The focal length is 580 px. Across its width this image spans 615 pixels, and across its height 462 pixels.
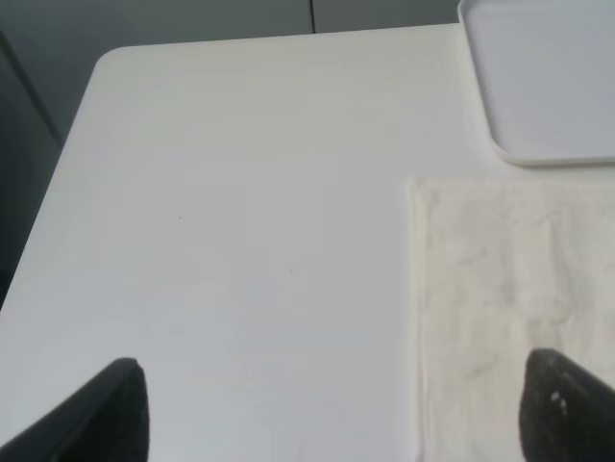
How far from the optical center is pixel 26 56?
0.725 metres

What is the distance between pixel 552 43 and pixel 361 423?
451mm

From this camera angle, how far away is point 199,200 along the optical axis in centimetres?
50.0

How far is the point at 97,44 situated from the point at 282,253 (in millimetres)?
414

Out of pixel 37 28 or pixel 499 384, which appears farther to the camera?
pixel 37 28

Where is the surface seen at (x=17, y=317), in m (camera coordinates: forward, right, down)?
(0.437, -0.213, 0.065)

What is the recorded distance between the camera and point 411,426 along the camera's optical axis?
365mm

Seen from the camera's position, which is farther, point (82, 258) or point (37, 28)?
point (37, 28)

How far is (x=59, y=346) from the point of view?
1.376 feet

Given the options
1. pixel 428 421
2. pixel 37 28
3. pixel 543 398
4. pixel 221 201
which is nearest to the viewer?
pixel 543 398

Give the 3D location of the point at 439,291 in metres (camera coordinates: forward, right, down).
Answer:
(0.427, 0.098, 0.045)

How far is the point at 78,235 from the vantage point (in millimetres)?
484

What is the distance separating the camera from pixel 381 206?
48.5 centimetres

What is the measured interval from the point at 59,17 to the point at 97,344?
45.0cm

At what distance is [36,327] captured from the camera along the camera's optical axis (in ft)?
1.410

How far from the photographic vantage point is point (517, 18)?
64.0cm

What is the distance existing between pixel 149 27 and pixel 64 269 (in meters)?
0.352

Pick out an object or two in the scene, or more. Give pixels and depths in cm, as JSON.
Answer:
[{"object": "cream towel", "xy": [500, 290], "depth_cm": 42.4}]
